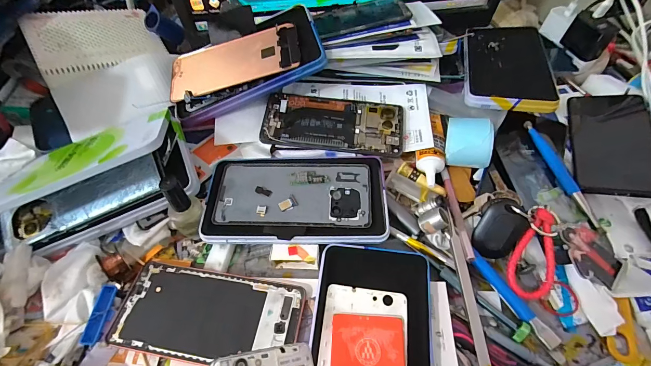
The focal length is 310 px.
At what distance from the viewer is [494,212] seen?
0.301m

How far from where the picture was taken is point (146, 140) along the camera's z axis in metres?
0.281

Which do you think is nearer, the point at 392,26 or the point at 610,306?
the point at 610,306

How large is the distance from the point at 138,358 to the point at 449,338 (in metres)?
0.268

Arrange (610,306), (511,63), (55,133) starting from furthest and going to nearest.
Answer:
(511,63), (55,133), (610,306)

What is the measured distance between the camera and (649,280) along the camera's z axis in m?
0.287

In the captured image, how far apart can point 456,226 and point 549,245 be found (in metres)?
0.084

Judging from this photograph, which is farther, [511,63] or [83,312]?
[511,63]

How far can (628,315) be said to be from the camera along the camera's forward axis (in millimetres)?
273

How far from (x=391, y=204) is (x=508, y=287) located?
0.427ft

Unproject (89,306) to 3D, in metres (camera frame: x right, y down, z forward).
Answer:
(-0.219, 0.115, 0.289)

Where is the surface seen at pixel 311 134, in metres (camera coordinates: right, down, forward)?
(-0.016, -0.056, 0.359)

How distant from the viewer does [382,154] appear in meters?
0.351

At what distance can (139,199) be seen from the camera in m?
0.315

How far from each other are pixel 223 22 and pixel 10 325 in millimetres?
384

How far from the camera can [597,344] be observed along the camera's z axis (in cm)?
26.9

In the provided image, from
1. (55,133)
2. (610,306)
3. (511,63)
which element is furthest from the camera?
(511,63)

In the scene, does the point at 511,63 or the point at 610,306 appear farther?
the point at 511,63

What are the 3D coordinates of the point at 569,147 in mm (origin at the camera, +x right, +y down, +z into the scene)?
(283, -41, 360)

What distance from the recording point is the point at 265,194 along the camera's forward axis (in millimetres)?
329

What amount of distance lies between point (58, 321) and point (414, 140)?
39.5cm

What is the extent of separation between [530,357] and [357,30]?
0.374 m

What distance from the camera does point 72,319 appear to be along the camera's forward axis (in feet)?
0.941
